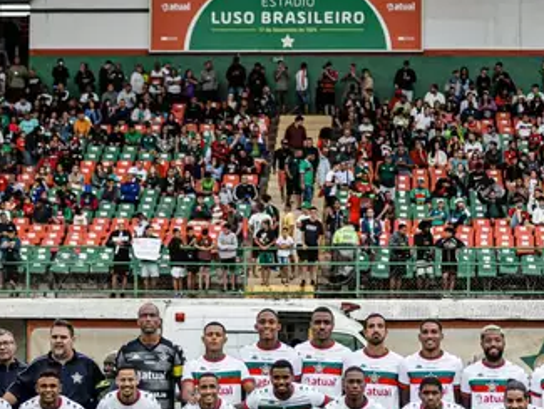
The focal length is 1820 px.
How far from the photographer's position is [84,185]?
1630 inches

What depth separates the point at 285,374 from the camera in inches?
626

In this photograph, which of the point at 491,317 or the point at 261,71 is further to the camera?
the point at 261,71

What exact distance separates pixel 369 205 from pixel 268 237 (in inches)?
114

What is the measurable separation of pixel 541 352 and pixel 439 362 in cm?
1778

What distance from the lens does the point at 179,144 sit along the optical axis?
43.4m

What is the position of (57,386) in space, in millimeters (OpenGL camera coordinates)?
(-1851, -1574, -15948)

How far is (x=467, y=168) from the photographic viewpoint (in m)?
41.6

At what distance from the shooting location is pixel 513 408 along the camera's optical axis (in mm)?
15615

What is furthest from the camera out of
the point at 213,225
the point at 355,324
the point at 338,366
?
the point at 213,225

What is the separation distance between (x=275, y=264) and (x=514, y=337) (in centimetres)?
488

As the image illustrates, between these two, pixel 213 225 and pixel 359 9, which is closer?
pixel 213 225

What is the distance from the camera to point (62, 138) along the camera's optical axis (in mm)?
43932

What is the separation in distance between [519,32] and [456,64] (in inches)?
74.8

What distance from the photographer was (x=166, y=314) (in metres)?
32.7

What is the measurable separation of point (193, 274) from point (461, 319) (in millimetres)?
5387

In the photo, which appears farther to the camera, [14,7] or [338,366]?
[14,7]

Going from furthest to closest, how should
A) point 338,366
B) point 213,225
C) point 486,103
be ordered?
point 486,103, point 213,225, point 338,366

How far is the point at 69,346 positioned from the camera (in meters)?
16.5

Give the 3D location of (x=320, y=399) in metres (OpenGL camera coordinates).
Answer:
(0.43, -1.72, -16.11)

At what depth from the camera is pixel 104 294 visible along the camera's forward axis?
3628cm

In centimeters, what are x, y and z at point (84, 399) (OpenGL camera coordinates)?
(-169, -176, -1661)

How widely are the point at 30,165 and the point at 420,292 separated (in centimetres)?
1138
